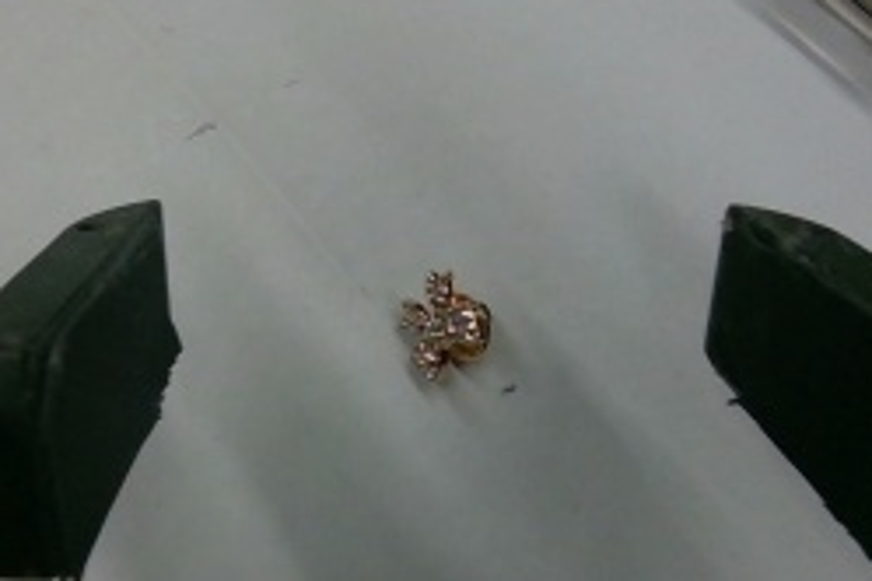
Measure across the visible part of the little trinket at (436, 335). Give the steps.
True span: about 1.4 cm
Endpoints: (414, 362), (469, 299)
Apparent span = sqrt((469 - 414)^2 + (362 - 299)^2) = 84 px
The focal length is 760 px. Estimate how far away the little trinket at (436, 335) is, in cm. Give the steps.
Distance from the camera = focal length * true span / apparent span = 760 * 1.4 / 84 = 12.7 cm
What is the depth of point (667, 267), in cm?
13.3
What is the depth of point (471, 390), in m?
0.12
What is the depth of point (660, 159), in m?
0.14
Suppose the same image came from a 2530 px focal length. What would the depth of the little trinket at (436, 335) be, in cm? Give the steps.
Distance from the camera = focal length * true span / apparent span = 2530 * 1.4 / 84 = 42.2 cm
